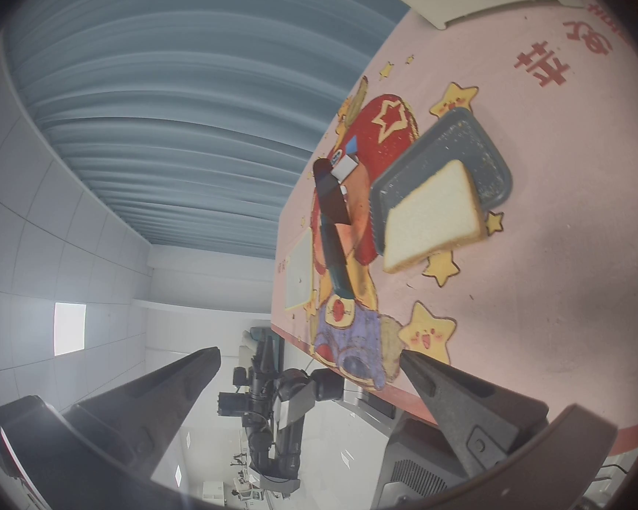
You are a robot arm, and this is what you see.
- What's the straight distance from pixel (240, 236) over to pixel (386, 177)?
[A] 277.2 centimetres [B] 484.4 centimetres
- A
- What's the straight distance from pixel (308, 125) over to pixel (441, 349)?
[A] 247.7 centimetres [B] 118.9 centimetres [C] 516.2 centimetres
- B
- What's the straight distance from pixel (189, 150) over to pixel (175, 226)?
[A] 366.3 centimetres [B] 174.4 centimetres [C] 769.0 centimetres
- B
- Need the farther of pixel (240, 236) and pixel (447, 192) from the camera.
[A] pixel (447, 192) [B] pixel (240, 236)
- B
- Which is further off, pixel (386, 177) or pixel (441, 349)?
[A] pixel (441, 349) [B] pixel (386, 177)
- B
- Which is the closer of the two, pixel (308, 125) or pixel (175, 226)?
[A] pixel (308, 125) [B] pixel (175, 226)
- A
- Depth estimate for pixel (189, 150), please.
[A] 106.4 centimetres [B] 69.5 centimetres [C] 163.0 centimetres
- A
